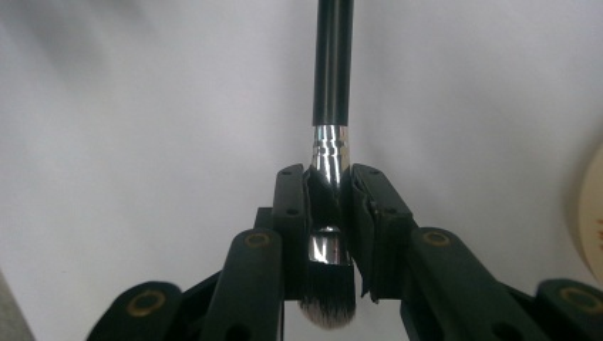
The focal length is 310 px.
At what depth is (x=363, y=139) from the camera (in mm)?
139

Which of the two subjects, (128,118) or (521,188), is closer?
(521,188)

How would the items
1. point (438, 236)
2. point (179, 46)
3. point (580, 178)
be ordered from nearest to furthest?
point (438, 236)
point (580, 178)
point (179, 46)

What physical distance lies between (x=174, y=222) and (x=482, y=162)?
144mm

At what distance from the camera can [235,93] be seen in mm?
147

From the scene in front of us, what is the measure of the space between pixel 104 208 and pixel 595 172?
222mm

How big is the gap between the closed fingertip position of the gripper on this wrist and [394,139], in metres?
0.045

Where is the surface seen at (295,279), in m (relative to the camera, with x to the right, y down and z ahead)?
(-0.001, 0.025, 0.069)

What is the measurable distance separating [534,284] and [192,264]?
5.99 inches

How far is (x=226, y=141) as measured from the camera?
0.148 m

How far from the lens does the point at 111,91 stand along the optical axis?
156mm

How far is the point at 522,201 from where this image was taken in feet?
0.424

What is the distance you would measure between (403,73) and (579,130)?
0.075 metres

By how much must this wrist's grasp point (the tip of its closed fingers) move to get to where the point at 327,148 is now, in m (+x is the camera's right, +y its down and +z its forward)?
(-0.001, -0.013, -0.026)

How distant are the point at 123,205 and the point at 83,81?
6.7cm

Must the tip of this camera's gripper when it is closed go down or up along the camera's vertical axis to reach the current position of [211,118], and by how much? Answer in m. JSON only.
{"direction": "up", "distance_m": 0.031}

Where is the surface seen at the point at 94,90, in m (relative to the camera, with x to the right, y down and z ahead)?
(-0.106, -0.041, 0.157)

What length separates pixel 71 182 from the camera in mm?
159

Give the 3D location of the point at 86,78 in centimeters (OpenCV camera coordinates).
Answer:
(-11.1, -4.7, 15.8)

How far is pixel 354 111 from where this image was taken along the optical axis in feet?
0.456

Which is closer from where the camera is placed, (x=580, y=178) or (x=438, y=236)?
(x=438, y=236)

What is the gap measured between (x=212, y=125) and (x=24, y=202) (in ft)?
0.365

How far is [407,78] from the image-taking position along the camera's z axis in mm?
136

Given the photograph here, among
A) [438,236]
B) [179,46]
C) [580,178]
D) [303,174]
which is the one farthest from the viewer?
[179,46]

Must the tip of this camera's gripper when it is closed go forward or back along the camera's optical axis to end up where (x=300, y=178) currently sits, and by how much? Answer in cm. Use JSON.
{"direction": "back", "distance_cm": 2.5}

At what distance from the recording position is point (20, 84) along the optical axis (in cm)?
16.2

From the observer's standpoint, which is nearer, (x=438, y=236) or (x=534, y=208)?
(x=438, y=236)
